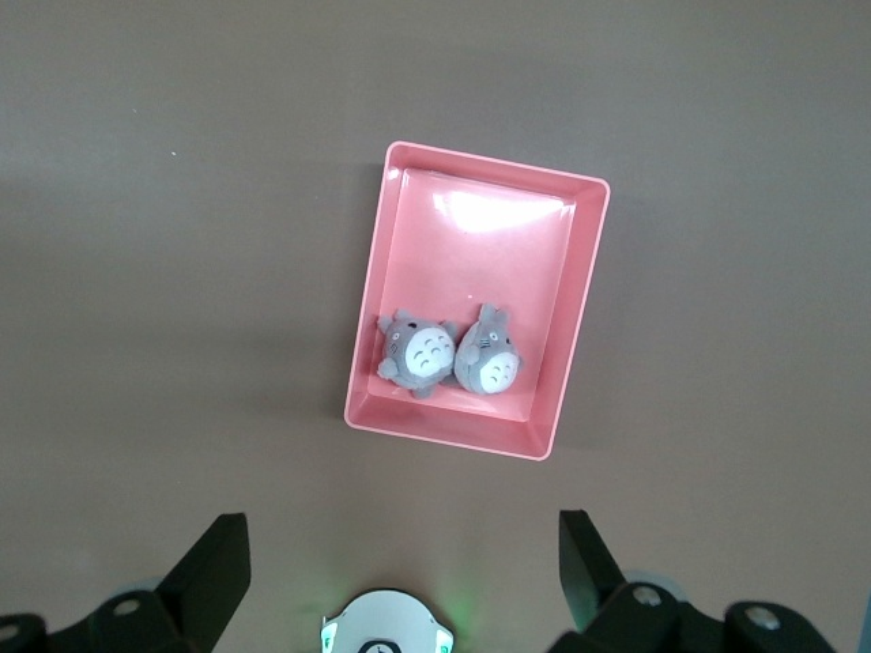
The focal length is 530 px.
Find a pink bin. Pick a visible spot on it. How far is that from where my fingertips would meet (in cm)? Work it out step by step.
Where the fingertips would meet: pixel (404, 520), depth ≈ 16.4 cm
Pink bin: pixel (472, 230), depth ≈ 66.2 cm
Forward = object depth − fingertip depth = 66.2 − 16.4 = 49.8 cm
Right of the fingertips ≈ 5.4 cm
Down from the fingertips ≈ -18.3 cm
Straight-line distance = √(forward² + right² + down²) = √(49.8² + 5.4² + (-18.3)²) = 53.3 cm
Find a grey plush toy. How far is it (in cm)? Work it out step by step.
Location: (418, 346)
Edge pixels: (413, 393), (418, 318)
Span in pixels = √((418 − 413)² + (393 − 318)²) = 75 px
True span ≈ 9.1 cm
Distance = focal length × true span ÷ span in pixels = 530 × 9.1 ÷ 75 = 64.3 cm
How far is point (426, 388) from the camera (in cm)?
69.6
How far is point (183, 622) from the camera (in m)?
0.112
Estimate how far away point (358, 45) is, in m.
0.627
